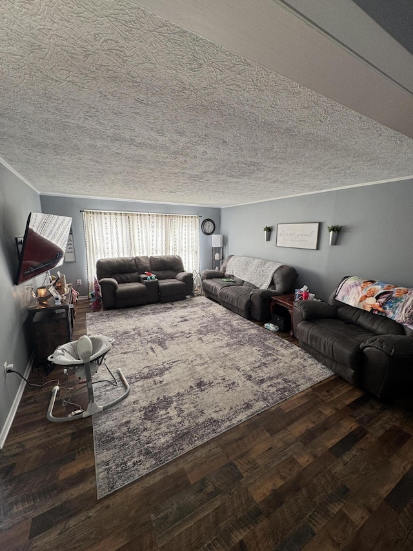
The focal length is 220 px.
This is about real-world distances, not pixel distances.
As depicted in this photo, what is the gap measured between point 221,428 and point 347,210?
340cm

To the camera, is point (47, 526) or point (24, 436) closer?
point (47, 526)

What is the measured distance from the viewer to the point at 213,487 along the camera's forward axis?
1.42 metres

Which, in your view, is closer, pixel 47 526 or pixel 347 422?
pixel 47 526

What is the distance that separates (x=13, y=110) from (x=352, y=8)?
1.75 metres

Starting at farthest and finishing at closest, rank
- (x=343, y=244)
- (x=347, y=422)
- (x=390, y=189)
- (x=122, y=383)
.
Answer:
(x=343, y=244)
(x=390, y=189)
(x=122, y=383)
(x=347, y=422)

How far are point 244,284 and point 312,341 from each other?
2.46 metres

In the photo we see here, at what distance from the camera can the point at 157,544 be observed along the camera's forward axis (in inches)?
45.8

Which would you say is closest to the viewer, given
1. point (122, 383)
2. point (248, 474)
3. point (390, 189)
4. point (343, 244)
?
point (248, 474)

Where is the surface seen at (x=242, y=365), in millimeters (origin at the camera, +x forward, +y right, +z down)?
(2697, 432, 1091)

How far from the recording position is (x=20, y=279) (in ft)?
7.38

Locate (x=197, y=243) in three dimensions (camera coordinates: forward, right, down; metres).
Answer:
(6.34, -0.27, -0.92)

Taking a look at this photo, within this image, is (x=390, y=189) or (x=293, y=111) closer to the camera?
(x=293, y=111)

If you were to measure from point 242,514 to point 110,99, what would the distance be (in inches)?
97.1

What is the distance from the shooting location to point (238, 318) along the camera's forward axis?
4.19 m

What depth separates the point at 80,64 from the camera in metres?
0.96

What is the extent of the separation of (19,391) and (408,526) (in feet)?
10.1

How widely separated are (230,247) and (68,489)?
5484 mm

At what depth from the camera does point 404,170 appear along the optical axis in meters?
2.49

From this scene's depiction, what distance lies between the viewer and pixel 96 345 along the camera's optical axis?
2.11 m

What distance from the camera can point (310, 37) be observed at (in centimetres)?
60

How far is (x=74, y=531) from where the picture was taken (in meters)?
1.21

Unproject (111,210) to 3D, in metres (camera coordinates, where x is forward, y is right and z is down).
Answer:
(5.14, -2.19, -1.48)
